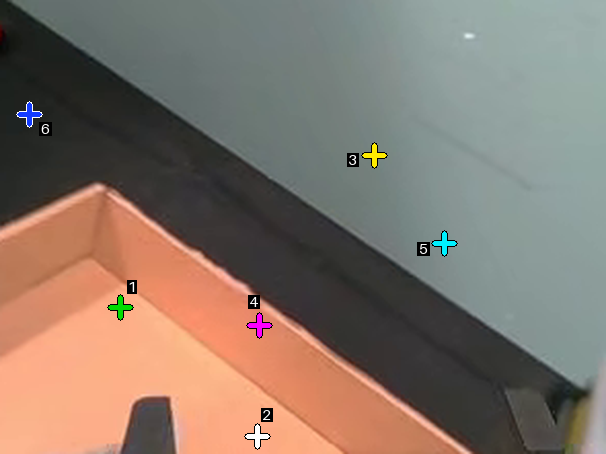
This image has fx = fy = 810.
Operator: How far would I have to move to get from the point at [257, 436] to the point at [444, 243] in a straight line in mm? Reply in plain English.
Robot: A straight line from the point at [257, 436] to the point at [444, 243] would be 452 mm long.
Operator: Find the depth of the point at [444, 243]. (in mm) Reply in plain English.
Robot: Seen from the camera, the point at [444, 243] lies at a depth of 757 mm.
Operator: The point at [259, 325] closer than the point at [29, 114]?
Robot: yes
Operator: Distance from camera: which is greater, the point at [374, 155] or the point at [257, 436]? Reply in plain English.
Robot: As for the point at [374, 155] and the point at [257, 436], the farther away is the point at [374, 155].
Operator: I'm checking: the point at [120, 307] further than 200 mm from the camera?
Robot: yes
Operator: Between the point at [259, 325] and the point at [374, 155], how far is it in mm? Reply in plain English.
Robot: The distance from the point at [374, 155] to the point at [259, 325] is 439 mm.
